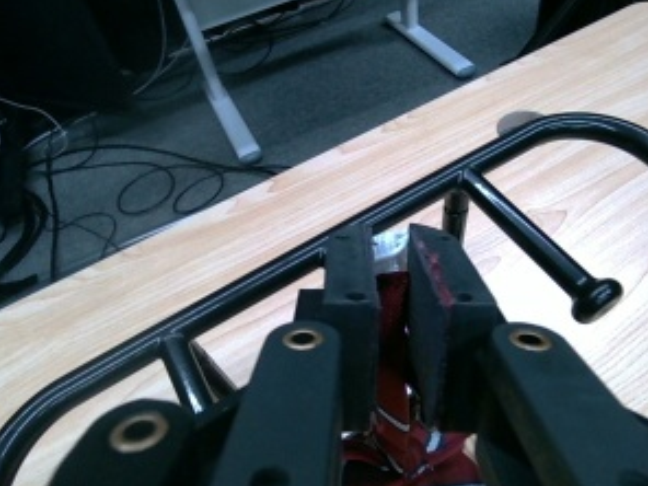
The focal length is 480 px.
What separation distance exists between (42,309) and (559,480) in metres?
0.41

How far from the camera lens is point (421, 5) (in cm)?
185.9

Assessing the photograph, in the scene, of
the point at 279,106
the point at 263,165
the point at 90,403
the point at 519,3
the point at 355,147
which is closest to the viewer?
the point at 90,403

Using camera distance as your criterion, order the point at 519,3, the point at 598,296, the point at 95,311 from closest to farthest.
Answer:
1. the point at 598,296
2. the point at 95,311
3. the point at 519,3

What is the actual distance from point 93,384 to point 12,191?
61.47 inches

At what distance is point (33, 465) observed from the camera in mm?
300

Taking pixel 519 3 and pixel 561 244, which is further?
pixel 519 3

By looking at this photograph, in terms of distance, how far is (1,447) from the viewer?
4.05 inches

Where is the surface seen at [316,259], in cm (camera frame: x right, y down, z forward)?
(-0.2, 0.4, 10.3)

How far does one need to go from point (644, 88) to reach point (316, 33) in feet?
5.23

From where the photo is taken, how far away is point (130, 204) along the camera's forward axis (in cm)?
139.0

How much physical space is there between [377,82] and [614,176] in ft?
4.29

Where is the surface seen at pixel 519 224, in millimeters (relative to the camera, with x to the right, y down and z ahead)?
(50, -5, 118)

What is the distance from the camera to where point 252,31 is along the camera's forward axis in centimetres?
191.6

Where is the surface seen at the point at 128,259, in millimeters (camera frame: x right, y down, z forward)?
(-159, 13, 391)

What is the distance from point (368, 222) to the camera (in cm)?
10.8

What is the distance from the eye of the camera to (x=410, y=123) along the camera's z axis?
43.7 cm

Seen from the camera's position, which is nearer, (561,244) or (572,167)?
(561,244)

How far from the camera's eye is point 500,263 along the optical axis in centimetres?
33.0

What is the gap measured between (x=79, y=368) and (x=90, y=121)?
181.4cm

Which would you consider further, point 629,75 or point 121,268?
point 629,75

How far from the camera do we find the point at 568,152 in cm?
38.3

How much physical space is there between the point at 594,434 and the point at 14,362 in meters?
0.40
